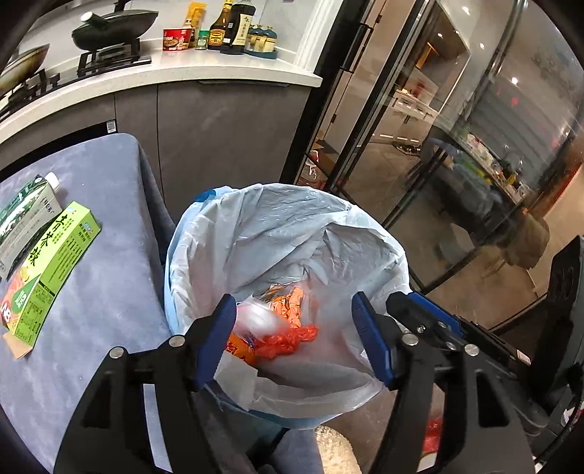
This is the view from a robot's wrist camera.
From the lens, the desk at (109, 291) is about 13.8 cm away.
The spot at (162, 105) sits 44.5 cm from the camera.
The distance between the lens and the spot at (222, 288) is 32.8 cm.
Between the spot at (401, 318) and the spot at (429, 257), the nearer to the camera turns out to be the spot at (401, 318).
The distance of the desk at (109, 291) from the spot at (215, 72) is about 56.8 cm.
